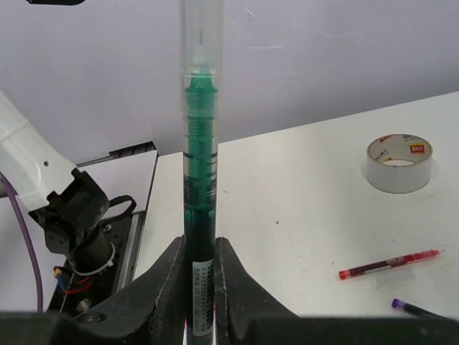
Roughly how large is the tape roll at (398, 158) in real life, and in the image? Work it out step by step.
Real span ≈ 8.1 cm
Edge pixels: (367, 162), (430, 165)
Span in pixels = √((430 - 367)² + (165 - 162)²) = 63 px
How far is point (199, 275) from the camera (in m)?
0.12
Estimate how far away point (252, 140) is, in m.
0.74
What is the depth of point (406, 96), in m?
0.74
